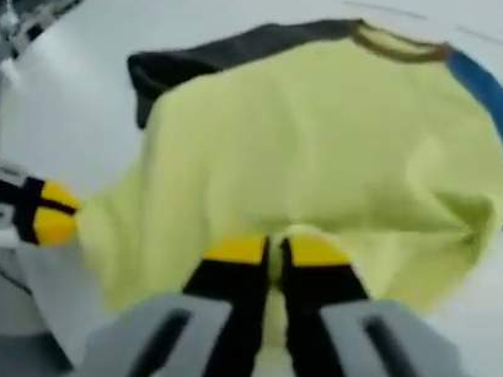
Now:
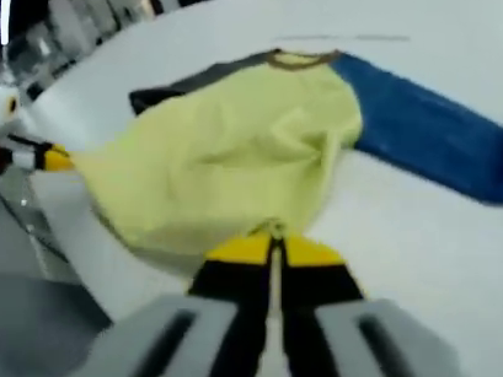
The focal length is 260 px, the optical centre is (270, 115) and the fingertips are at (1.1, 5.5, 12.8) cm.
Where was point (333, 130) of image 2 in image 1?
[492, 203]
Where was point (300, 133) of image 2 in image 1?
[442, 189]
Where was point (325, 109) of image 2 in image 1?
[469, 151]
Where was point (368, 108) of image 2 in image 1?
out of view
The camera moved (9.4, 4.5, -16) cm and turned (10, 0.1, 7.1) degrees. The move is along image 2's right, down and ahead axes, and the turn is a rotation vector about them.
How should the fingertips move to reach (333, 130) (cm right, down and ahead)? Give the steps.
Match in image 1: (492, 203)
Lens distortion: too large to triangulate
Depth by eye ≈ 27.8 cm
Right of the camera ≈ 6.9 cm
Down from the camera ≈ 1.7 cm
From the fingertips = (right, down, depth) - fingertips = (6.9, 1.7, 27.8) - (1.1, 5.5, 12.8) = (5.8, -3.8, 15.0) cm
Is that point where the fingertips would close? no
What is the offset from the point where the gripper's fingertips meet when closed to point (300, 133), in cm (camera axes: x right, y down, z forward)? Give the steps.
Match in image 1: (442, 189)
Lens distortion: too large to triangulate
Depth by eye ≈ 29.9 cm
Right of the camera = (x - centre x) · depth / focal length = (300 - 270) · 29.9 / 260 = 3.5 cm
Down from the camera = (y - centre y) · depth / focal length = (133 - 115) · 29.9 / 260 = 2.1 cm
From the fingertips = (right, down, depth) - fingertips = (3.5, 2.1, 29.9) - (1.1, 5.5, 12.8) = (2.4, -3.4, 17.1) cm
Is that point where the fingertips would close? no
